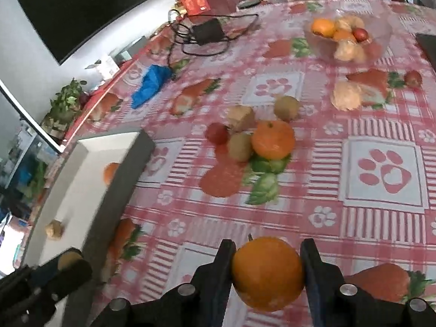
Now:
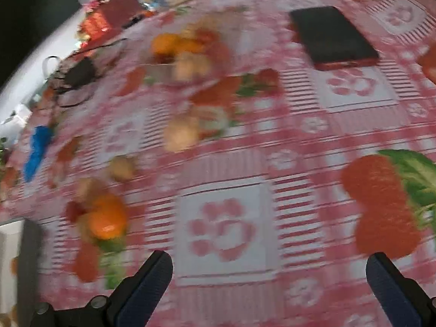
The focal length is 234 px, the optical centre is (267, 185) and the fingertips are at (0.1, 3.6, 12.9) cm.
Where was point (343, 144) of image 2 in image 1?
out of view
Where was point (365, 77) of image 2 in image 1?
out of view
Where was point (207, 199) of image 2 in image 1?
[373, 147]
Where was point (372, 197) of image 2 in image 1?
out of view
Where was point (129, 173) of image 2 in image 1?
[295, 113]
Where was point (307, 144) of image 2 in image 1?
out of view
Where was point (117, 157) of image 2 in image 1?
[287, 97]
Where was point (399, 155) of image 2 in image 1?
out of view
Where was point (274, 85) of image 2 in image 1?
[415, 85]
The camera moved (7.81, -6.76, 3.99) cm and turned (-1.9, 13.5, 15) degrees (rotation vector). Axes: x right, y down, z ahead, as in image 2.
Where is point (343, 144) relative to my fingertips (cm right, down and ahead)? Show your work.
Same point in image 1: out of view, so can't triangulate
Estimated depth ≈ 16.7 cm
Right of the camera ≈ 5.6 cm
Down from the camera ≈ -3.1 cm
Offset = (right, down, depth) - fingertips = (5.6, -3.1, 16.7) - (0.1, 3.6, 12.9) = (5.5, -6.7, 3.8) cm
If I closed now, would that point be between the fingertips? no
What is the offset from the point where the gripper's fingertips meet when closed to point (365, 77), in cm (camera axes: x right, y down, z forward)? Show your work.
Same point in image 1: out of view, so can't triangulate
Estimated depth ≈ 19.6 cm
Right of the camera ≈ 9.5 cm
Down from the camera ≈ -10.5 cm
Offset = (right, down, depth) - fingertips = (9.5, -10.5, 19.6) - (0.1, 3.6, 12.9) = (9.4, -14.1, 6.7) cm
If I closed now, would that point be between the fingertips? no
